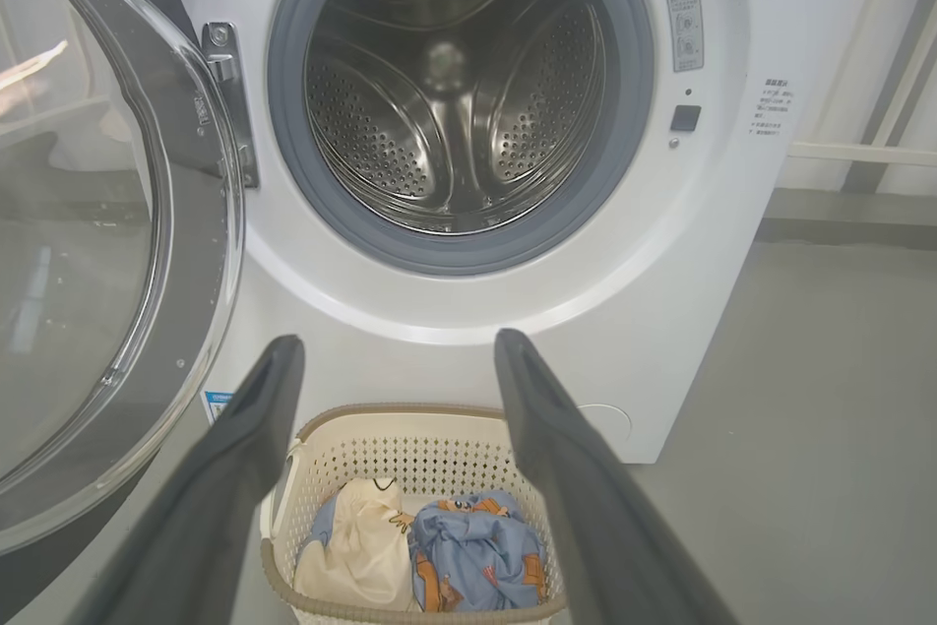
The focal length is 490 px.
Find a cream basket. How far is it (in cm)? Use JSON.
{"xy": [436, 446], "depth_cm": 57.5}
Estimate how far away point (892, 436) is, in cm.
68.7
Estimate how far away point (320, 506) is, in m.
0.548
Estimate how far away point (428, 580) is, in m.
0.464
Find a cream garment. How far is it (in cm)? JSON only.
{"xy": [353, 572], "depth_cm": 45.2}
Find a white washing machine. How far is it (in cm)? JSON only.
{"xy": [620, 94], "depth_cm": 41.5}
